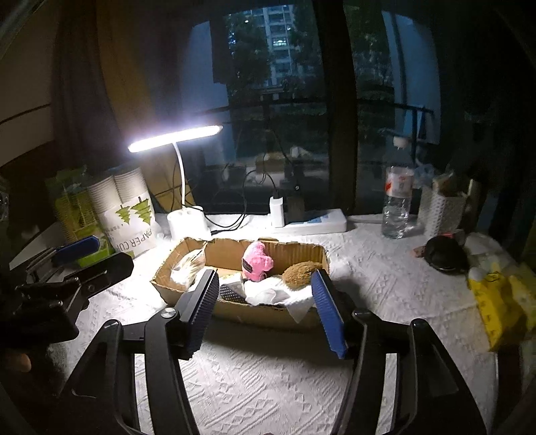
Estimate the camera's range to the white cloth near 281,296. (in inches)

8.6 in

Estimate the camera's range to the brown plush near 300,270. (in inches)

10.9 in

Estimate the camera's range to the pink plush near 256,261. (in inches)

12.5 in

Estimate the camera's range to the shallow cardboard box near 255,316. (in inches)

9.8 in

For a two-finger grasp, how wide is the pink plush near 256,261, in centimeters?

5.0 cm

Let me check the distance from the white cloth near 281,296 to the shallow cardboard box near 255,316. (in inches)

2.3 in

